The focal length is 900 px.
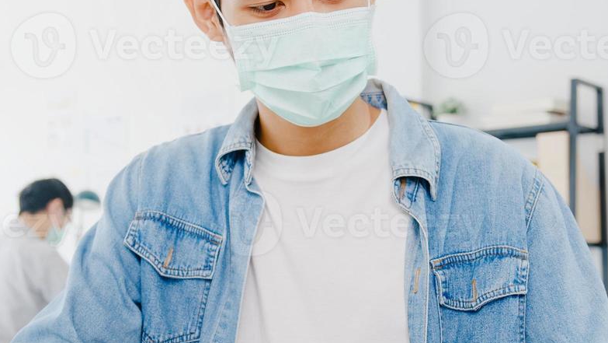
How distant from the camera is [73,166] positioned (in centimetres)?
493

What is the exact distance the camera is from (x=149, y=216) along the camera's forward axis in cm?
130

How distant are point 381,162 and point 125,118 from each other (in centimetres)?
359

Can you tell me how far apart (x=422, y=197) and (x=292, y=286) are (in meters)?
0.22

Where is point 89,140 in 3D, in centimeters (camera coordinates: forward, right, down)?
(487, -117, -17)

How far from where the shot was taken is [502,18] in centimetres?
389

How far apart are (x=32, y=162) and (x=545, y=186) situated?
4302 millimetres

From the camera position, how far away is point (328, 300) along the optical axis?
49.4 inches

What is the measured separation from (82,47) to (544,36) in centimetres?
247

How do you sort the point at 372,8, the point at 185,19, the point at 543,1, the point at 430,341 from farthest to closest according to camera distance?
the point at 185,19
the point at 543,1
the point at 372,8
the point at 430,341

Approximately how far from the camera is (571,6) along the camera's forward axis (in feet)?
12.4

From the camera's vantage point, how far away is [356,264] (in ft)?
4.15

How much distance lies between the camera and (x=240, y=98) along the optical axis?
4398 millimetres

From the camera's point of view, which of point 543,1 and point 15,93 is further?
point 15,93

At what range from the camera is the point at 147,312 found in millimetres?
1269

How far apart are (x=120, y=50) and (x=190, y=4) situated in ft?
11.4

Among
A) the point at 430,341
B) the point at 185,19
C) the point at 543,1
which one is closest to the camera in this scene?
the point at 430,341

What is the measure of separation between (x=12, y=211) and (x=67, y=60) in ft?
3.17

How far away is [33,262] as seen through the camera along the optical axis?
11.7 feet

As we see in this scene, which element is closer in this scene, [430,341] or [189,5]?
[430,341]

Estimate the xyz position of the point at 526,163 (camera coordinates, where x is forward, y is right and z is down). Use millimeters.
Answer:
(1304, 307, -9)

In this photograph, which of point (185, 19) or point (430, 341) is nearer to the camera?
point (430, 341)

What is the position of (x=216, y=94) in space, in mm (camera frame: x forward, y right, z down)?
(4461, -436, -377)
